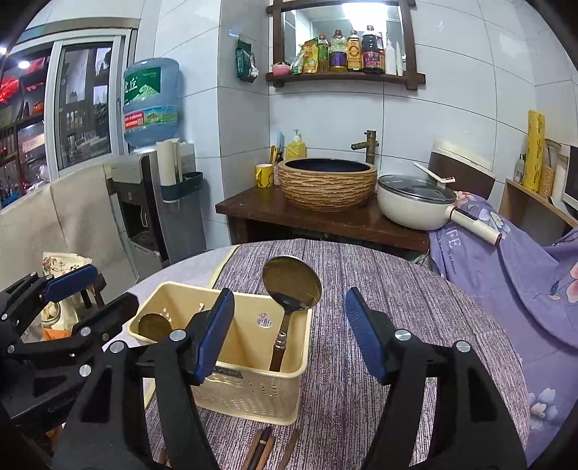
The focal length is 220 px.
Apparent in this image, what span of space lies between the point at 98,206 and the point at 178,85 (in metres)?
0.679

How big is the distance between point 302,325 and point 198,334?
99mm

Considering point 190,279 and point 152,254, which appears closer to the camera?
point 190,279

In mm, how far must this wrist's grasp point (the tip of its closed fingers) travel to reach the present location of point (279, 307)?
56

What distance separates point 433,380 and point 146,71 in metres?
1.178

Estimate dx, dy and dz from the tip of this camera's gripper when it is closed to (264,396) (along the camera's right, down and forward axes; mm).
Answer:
(-20, 92, 12)

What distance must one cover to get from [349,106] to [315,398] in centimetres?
108.3

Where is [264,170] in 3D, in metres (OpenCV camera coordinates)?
(-0.115, -0.300, 1.037)

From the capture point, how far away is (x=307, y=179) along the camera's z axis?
0.691m

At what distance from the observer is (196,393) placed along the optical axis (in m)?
0.175

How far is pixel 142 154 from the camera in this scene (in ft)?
2.162

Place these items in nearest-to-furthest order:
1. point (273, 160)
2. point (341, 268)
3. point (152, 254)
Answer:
point (341, 268) → point (152, 254) → point (273, 160)

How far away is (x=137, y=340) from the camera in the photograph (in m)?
0.130

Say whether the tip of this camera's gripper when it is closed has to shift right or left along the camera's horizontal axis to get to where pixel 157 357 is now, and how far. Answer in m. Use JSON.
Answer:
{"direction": "left", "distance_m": 0.048}

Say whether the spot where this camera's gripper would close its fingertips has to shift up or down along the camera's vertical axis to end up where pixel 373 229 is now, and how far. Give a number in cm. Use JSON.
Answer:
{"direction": "up", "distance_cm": 4.7}

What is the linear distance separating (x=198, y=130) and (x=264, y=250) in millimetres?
663

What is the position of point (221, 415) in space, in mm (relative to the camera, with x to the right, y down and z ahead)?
(-80, 218, 191)

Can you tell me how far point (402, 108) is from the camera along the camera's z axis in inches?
31.36

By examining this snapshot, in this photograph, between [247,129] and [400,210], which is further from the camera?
[247,129]

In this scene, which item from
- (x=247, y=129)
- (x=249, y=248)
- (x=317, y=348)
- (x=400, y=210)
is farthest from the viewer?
(x=247, y=129)

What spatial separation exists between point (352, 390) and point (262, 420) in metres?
0.118

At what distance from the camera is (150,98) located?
0.627 meters

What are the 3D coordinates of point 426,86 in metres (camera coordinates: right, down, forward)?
(0.622, -0.664, 0.695)

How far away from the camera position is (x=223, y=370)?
122 millimetres

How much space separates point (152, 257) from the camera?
0.855 m

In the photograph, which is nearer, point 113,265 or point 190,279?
point 190,279

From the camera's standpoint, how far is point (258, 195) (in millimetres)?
953
